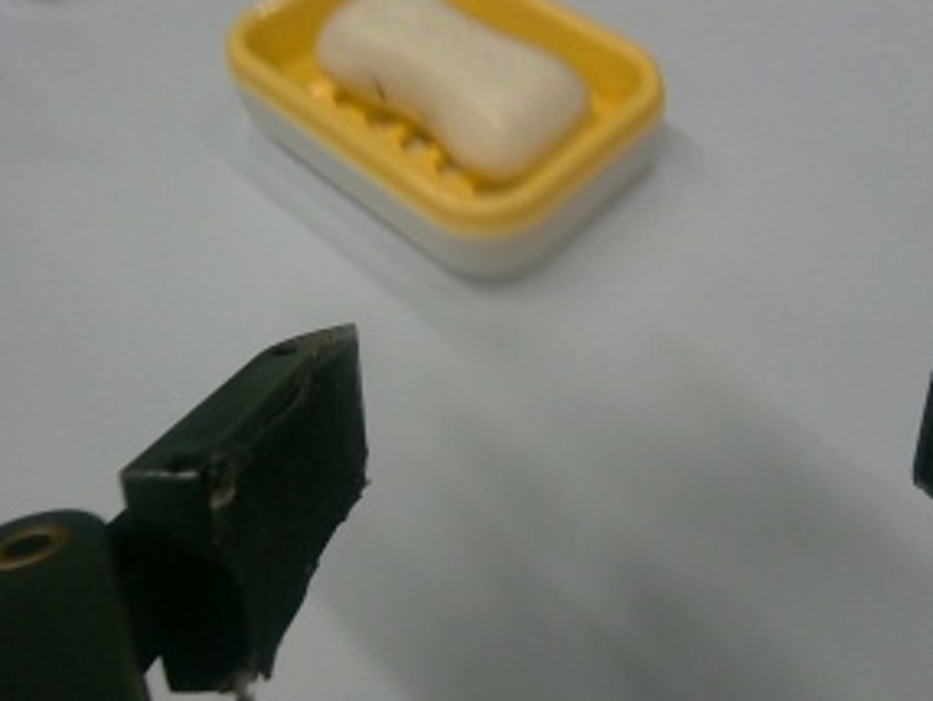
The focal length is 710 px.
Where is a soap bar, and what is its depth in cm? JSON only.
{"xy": [409, 53], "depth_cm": 21.8}
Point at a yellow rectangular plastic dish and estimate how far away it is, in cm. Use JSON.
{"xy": [487, 226], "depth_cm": 19.3}
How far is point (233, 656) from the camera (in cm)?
6.6
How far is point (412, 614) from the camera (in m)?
0.17
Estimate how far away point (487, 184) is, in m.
0.22
